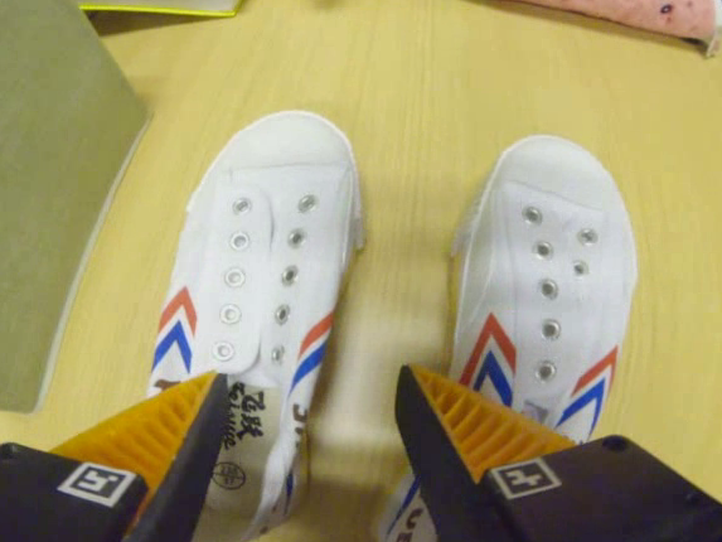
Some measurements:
**Question:** Kindly provide the distance between the spot at (155, 288) and the spot at (597, 206). In mm, please.
**Answer:** 229 millimetres

**Question:** Work out how far the spot at (156, 325) is from the spot at (0, 344). In mm, please.
**Answer:** 97 millimetres

**Question:** Hey, which is nearer the camera, the spot at (597, 206) or the spot at (116, 227)?
**Answer:** the spot at (597, 206)

**Question:** How far does the spot at (581, 347) lie from the point of view of this shot? In mm, please.
**Answer:** 137 millimetres

**Question:** What is the direct line distance between the spot at (116, 227) and the spot at (581, 347)? In mm, please.
**Answer:** 263 millimetres

**Question:** distance from camera to the spot at (156, 325)? In mm, please.
**Answer:** 199 millimetres

